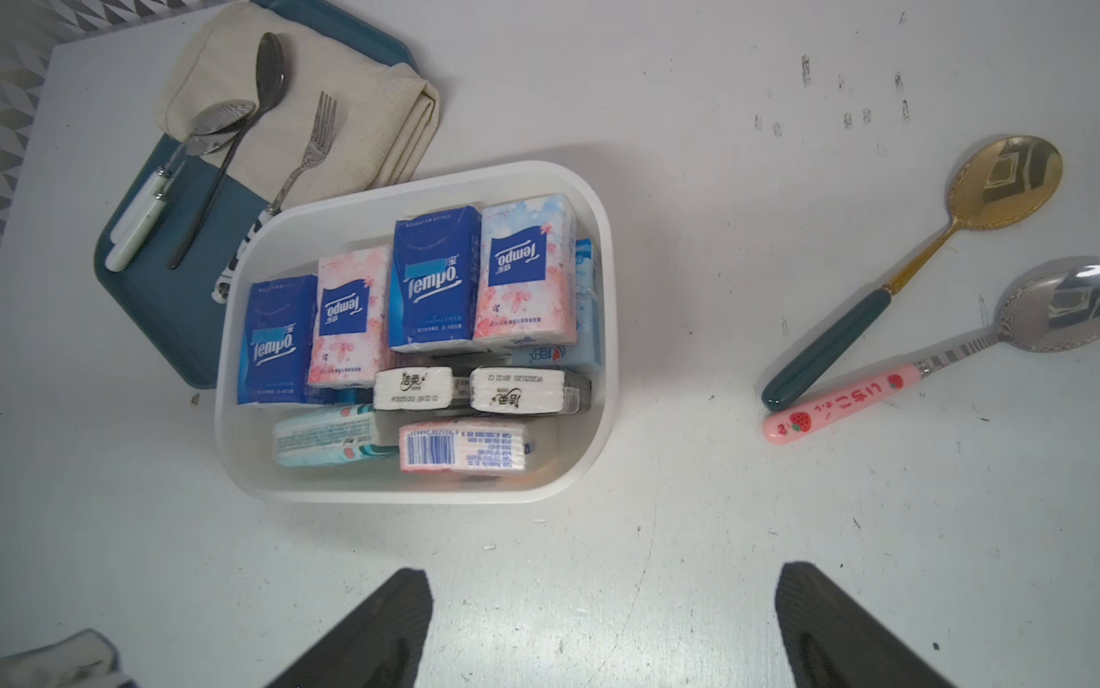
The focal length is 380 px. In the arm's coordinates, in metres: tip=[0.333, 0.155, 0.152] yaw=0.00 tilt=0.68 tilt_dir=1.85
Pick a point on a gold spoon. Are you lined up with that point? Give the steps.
Gold spoon: pixel (1006, 178)
Spot straight below the gripper: (631, 492)
Offset right in the image: about 0.201 m
Offset up in the image: about 0.160 m
Image right, in the arm's axes = (cos(yaw), sin(yaw)) = (cos(0.00), sin(0.00)) = (1.000, 0.000)
Image up, in the arm's axes = (-sin(yaw), cos(yaw)) = (0.000, 1.000)
Move = offset right * image right + offset up * image up = 0.201 * (1.000, 0.000) + 0.160 * (0.000, 1.000) = (0.201, 0.160) m
Goal = tip + move = (0.333, 0.155) + (0.201, 0.160) = (0.534, 0.315) m
Distance to move = sqrt(0.201^2 + 0.160^2) = 0.257 m
Lined up (within 0.02 m)? 0.257 >= 0.02, so no
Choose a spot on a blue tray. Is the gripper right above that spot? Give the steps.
Blue tray: pixel (161, 310)
Spot straight below the gripper: (631, 492)
Offset right in the image: about -0.408 m
Offset up in the image: about 0.129 m
Image right, in the arm's axes = (cos(yaw), sin(yaw)) = (cos(0.00), sin(0.00)) = (1.000, 0.000)
Image up, in the arm's axes = (-sin(yaw), cos(yaw)) = (0.000, 1.000)
Move = offset right * image right + offset up * image up = -0.408 * (1.000, 0.000) + 0.129 * (0.000, 1.000) = (-0.408, 0.129) m
Goal = tip + move = (0.333, 0.155) + (-0.408, 0.129) = (-0.075, 0.284) m
Distance to move = sqrt((-0.408)^2 + 0.129^2) = 0.428 m
Lined up (within 0.02 m)? 0.428 >= 0.02, so no
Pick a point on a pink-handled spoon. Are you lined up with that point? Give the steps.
Pink-handled spoon: pixel (845, 405)
Spot straight below the gripper: (631, 492)
Offset right in the image: about 0.115 m
Offset up in the image: about 0.048 m
Image right, in the arm's axes = (cos(yaw), sin(yaw)) = (cos(0.00), sin(0.00)) = (1.000, 0.000)
Image up, in the arm's axes = (-sin(yaw), cos(yaw)) = (0.000, 1.000)
Move = offset right * image right + offset up * image up = 0.115 * (1.000, 0.000) + 0.048 * (0.000, 1.000) = (0.115, 0.048) m
Goal = tip + move = (0.333, 0.155) + (0.115, 0.048) = (0.448, 0.203) m
Distance to move = sqrt(0.115^2 + 0.048^2) = 0.125 m
Lined up (within 0.02 m)? 0.125 >= 0.02, so no
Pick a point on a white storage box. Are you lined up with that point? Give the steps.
White storage box: pixel (606, 250)
Spot straight below the gripper: (631, 492)
Offset right in the image: about -0.005 m
Offset up in the image: about 0.115 m
Image right, in the arm's axes = (cos(yaw), sin(yaw)) = (cos(0.00), sin(0.00)) = (1.000, 0.000)
Image up, in the arm's axes = (-sin(yaw), cos(yaw)) = (0.000, 1.000)
Move = offset right * image right + offset up * image up = -0.005 * (1.000, 0.000) + 0.115 * (0.000, 1.000) = (-0.005, 0.115) m
Goal = tip + move = (0.333, 0.155) + (-0.005, 0.115) = (0.328, 0.270) m
Distance to move = sqrt((-0.005)^2 + 0.115^2) = 0.115 m
Lined up (within 0.02 m)? 0.115 >= 0.02, so no
